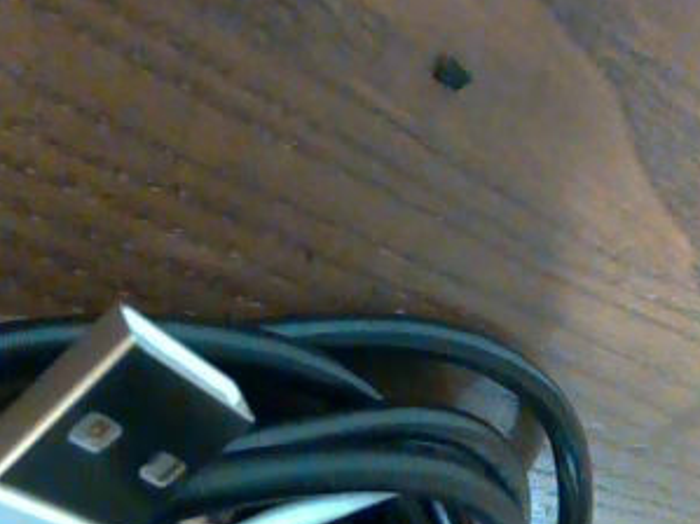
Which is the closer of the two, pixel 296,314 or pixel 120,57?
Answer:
pixel 120,57
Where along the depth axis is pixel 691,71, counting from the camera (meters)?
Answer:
0.083 meters
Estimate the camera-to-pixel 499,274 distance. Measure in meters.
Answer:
0.088 meters
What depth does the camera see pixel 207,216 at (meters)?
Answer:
0.070 meters
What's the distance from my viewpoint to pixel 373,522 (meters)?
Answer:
0.082 meters
